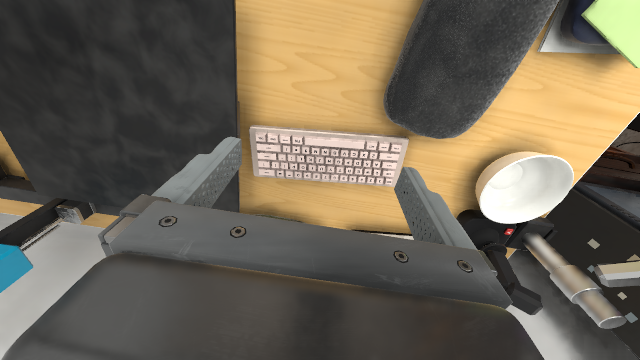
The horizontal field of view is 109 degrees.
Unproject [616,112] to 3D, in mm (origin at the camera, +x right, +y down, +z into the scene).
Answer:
(531, -121, 416)

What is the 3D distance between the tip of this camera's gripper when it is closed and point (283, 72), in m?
0.307

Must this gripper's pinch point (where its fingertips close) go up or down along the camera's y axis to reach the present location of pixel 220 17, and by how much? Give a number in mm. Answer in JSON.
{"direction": "up", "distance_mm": 194}

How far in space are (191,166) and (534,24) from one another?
45.7cm

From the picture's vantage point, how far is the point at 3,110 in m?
0.372

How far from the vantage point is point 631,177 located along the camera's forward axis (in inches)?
27.16

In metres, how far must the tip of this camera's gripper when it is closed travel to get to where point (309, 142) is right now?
0.292

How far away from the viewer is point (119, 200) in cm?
46.0

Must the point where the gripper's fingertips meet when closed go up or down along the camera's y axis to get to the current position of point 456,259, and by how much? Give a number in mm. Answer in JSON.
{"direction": "down", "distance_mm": 36}

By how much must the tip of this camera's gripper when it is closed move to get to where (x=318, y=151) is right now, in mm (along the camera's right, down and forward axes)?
(-4, -45, 293)

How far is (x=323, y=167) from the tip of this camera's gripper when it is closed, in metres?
0.312

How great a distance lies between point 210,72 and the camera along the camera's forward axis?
1.076 ft

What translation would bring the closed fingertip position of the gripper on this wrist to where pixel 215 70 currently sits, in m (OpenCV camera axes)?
(-0.147, -0.143, 0.163)

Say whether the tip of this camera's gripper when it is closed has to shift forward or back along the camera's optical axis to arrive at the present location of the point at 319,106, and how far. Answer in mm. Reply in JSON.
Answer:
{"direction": "forward", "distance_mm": 271}

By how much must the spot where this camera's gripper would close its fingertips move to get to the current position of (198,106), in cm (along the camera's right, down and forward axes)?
(-18.6, -10.1, 19.1)

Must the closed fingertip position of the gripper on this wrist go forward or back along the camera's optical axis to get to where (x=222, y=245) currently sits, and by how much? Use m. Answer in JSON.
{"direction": "back", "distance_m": 0.099}

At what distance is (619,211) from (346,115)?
0.686 meters

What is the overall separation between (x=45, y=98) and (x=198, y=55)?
264 millimetres

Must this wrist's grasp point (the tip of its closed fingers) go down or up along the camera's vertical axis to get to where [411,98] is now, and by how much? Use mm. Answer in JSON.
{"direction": "up", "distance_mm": 120}

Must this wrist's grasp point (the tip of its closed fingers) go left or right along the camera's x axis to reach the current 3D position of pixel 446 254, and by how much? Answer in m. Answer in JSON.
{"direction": "right", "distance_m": 0.041}
